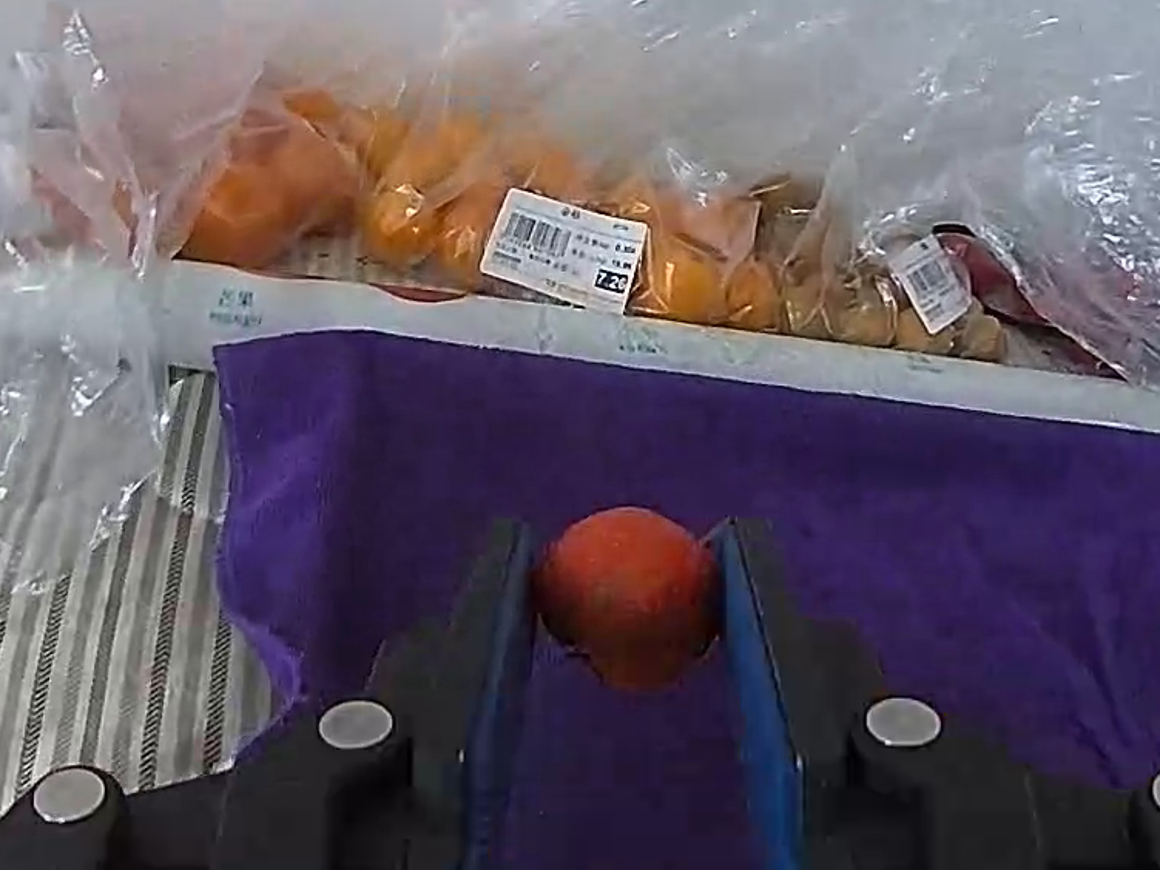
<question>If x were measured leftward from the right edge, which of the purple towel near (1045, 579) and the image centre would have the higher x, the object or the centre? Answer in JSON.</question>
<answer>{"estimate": "the centre"}</answer>
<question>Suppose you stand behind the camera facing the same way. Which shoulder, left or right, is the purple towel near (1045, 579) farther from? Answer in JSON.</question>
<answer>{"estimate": "left"}</answer>
